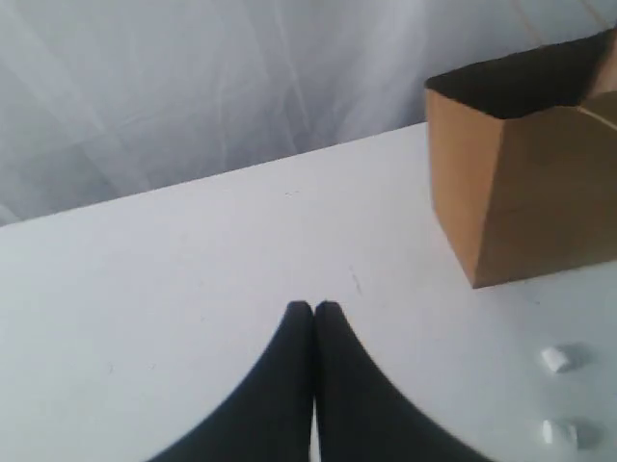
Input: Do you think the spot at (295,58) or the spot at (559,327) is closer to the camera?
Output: The spot at (559,327) is the nearer one.
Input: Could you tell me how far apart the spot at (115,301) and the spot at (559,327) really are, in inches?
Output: ~22.3 inches
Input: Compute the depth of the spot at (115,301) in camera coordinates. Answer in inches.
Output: About 25.9 inches from the camera.
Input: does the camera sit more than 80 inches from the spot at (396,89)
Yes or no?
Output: No
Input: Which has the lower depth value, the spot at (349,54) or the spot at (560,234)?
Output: Going with the spot at (560,234).
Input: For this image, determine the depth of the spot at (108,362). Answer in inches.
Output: Roughly 23.8 inches from the viewpoint.
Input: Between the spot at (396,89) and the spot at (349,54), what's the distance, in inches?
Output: Approximately 4.5 inches.
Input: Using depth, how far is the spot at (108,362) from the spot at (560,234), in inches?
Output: Looks like 22.1 inches.
